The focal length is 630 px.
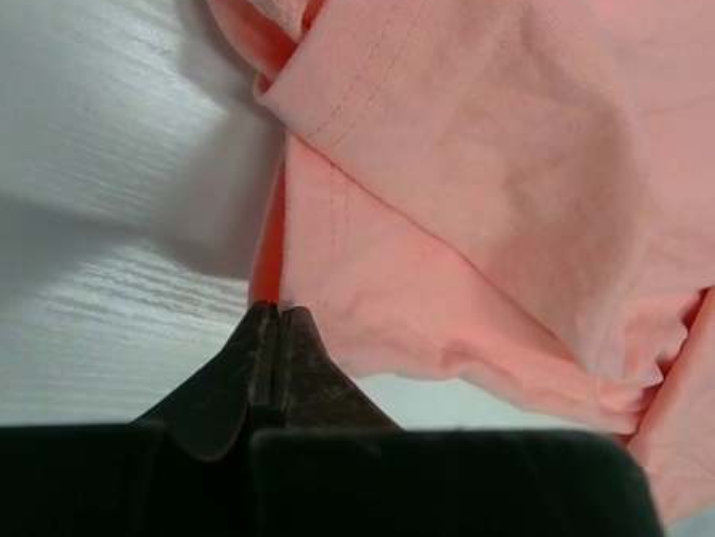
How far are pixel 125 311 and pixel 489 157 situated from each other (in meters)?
0.111

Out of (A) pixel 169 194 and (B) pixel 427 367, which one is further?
(B) pixel 427 367

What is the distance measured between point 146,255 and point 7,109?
0.049 m

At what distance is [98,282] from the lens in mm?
154

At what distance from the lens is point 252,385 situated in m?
0.093

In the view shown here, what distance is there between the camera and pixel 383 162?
16.8 centimetres

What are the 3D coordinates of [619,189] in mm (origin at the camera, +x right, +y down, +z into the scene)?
(77, -23, 191)

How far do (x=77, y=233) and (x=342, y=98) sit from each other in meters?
0.072

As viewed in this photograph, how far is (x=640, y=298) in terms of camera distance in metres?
0.304

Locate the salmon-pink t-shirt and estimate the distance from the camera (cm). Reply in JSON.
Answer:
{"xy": [513, 124], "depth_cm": 17.6}

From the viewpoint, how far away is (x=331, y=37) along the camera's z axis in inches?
5.51

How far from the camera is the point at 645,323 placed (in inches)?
12.49

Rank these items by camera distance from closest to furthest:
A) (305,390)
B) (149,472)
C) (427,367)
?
(149,472) < (305,390) < (427,367)

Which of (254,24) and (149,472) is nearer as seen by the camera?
(149,472)

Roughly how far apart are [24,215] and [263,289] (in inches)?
2.47

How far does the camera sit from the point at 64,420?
164 millimetres

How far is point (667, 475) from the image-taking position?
0.375 meters

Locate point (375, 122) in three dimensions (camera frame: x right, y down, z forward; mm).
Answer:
(4, -37, 157)
